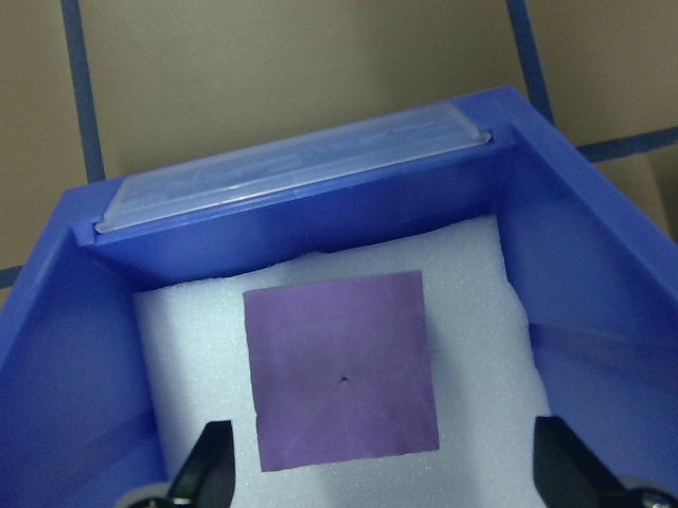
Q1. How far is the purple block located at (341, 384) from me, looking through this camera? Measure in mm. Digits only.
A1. 157

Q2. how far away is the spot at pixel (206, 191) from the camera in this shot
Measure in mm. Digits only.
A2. 192

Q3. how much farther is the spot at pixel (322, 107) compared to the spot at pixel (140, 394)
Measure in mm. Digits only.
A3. 52

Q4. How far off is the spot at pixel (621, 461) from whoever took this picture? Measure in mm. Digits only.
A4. 163

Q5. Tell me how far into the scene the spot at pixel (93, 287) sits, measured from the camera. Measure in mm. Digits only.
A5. 195

